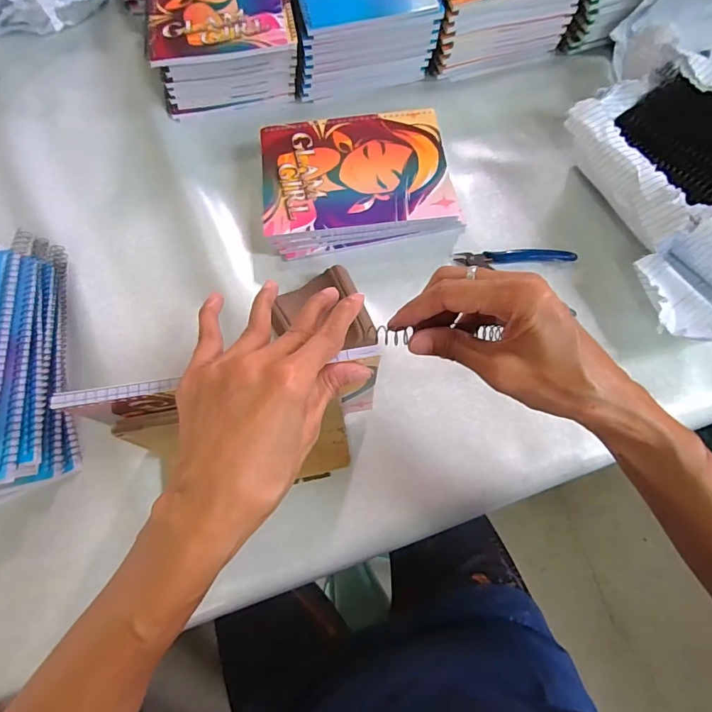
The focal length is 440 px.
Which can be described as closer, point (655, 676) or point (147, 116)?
point (147, 116)

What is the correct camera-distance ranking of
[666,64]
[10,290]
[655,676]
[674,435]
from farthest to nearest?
[655,676] > [666,64] > [10,290] > [674,435]

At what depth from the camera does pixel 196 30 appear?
451 mm

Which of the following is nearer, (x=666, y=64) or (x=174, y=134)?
(x=666, y=64)

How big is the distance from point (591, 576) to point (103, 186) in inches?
52.17

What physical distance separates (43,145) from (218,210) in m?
0.26

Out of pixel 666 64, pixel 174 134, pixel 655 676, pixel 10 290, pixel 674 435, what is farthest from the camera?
pixel 655 676

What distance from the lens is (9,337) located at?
0.36 m

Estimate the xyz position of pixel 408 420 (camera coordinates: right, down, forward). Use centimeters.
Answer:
(4.7, 5.7, 40.5)

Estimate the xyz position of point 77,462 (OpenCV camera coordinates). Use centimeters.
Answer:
(-25.2, 9.5, 39.0)

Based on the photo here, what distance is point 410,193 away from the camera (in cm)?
45.2

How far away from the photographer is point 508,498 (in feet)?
1.28

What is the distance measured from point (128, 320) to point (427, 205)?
12.99 inches

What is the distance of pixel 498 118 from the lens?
1.734ft

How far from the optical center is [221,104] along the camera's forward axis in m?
0.52

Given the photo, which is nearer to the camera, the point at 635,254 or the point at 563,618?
the point at 635,254

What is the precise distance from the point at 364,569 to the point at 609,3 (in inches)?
37.50

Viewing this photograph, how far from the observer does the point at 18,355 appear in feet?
1.17

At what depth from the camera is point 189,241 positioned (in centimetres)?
47.2

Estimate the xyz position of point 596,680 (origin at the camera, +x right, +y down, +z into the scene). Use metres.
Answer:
(0.554, 0.747, 1.082)

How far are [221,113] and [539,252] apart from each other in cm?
41.8

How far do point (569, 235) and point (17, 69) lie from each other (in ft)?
2.42

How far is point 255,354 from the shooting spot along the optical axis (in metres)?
0.23
